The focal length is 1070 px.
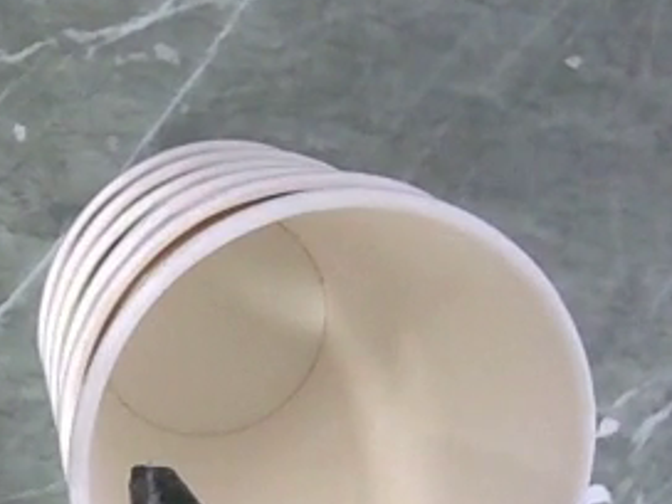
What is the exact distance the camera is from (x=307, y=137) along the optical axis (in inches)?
14.70

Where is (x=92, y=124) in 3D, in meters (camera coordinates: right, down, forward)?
(-0.080, -0.042, 0.349)

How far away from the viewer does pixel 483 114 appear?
0.39 meters

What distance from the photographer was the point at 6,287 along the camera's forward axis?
1.137 feet

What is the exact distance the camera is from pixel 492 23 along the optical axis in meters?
0.39

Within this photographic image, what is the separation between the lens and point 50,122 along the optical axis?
34.5 centimetres

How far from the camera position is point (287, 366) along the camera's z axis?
0.925 feet

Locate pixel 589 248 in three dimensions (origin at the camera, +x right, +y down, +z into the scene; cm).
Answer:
(8.7, 0.0, 41.2)

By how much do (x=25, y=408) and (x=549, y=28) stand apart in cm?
22.1

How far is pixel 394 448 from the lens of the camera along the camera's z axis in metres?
0.24

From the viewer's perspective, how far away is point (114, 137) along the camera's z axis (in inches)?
13.87

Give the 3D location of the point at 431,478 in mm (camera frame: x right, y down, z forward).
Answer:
(18, 46, 223)

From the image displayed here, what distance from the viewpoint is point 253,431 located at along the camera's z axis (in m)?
0.28

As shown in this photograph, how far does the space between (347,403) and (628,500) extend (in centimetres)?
21.0

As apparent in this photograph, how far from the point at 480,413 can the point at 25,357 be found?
0.19m

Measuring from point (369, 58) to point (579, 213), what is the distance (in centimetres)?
9.6
